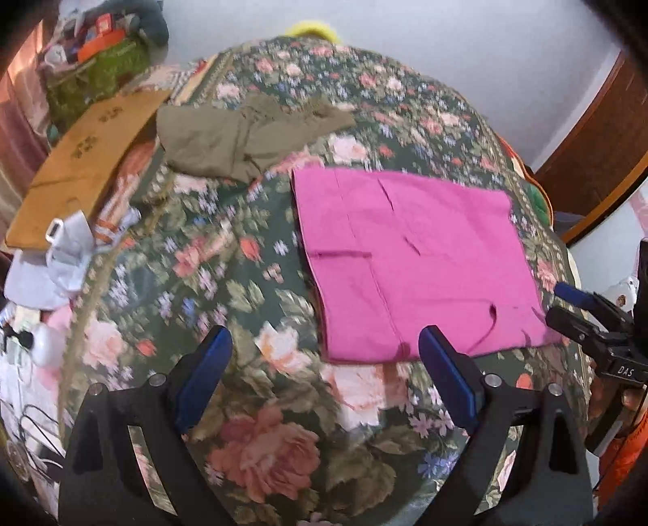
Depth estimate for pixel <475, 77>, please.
Depth: 1.058 m.

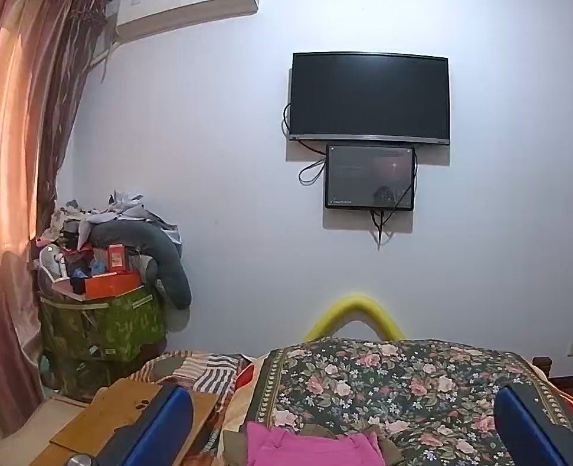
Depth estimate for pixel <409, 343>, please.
Depth: 0.996 m.

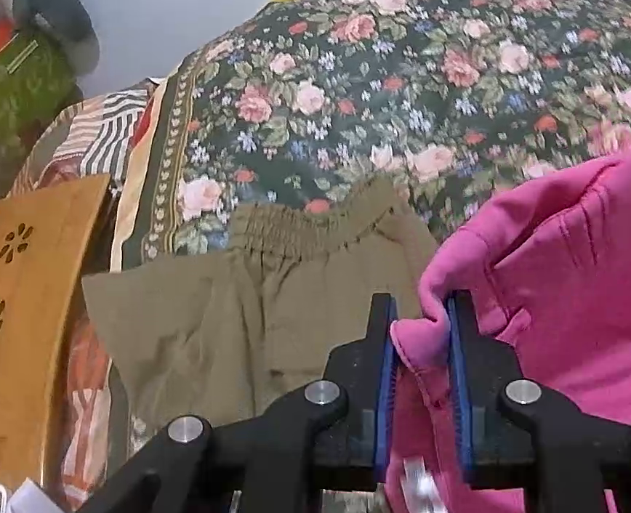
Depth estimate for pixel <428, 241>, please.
Depth: 0.315 m.

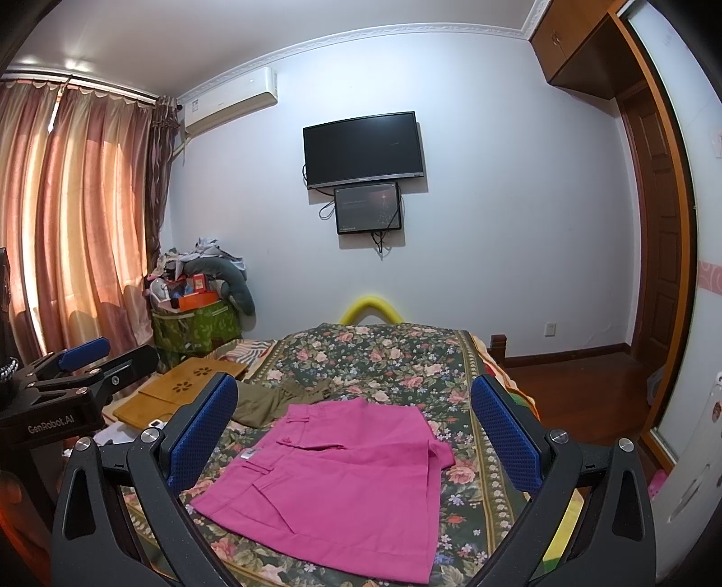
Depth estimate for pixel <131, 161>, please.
Depth: 1.480 m.

